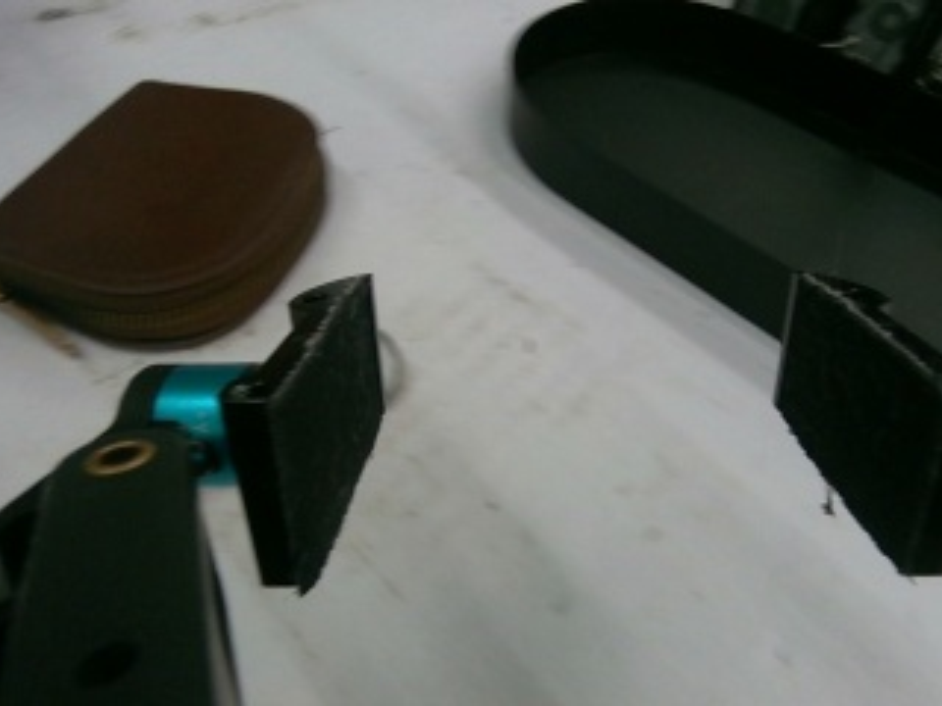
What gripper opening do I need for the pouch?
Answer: 4.3 in
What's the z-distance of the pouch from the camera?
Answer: 7.8 in
